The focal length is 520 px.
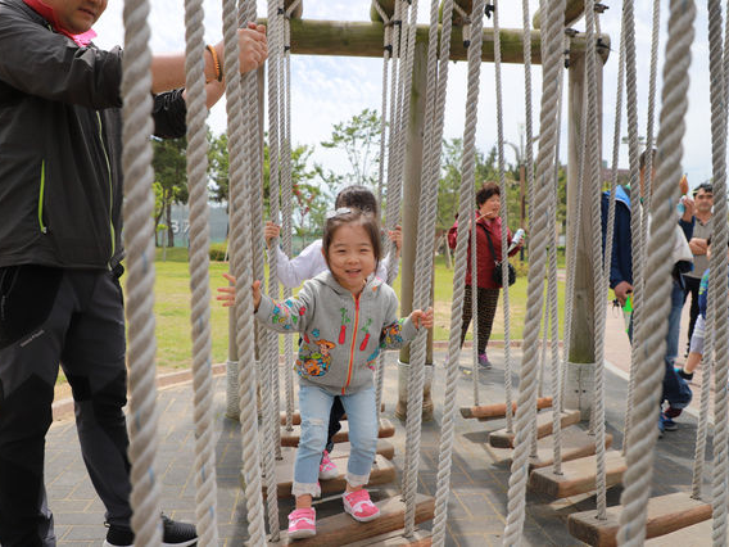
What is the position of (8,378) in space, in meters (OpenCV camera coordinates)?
(-0.92, 0.27, 1.31)

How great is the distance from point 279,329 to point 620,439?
2.41 meters

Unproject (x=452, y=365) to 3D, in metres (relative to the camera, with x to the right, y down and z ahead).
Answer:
(0.20, 0.21, 1.19)

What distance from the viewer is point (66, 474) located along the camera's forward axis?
2398 millimetres

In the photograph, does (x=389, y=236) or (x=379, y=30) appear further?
(x=379, y=30)

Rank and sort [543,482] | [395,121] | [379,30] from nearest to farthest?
[543,482] → [395,121] → [379,30]

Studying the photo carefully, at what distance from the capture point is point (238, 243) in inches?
37.0

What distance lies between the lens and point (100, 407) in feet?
5.15

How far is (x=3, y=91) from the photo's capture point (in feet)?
4.16

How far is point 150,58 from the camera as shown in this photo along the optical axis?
0.53 meters

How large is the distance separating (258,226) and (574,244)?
88.6 inches

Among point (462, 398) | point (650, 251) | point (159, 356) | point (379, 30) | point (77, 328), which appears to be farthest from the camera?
point (159, 356)

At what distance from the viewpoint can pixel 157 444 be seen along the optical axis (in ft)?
1.85

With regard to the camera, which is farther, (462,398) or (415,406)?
(462,398)

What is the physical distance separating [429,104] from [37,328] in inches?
59.1

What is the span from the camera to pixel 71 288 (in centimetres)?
142

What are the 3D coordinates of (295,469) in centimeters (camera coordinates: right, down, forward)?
(-26, 73, 192)

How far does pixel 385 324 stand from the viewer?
2097 mm

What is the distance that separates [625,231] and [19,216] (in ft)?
9.49

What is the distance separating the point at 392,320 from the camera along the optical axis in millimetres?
2105

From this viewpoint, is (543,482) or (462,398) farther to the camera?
(462,398)

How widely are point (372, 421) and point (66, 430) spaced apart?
1.98 m

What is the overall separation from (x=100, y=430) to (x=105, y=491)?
198 mm
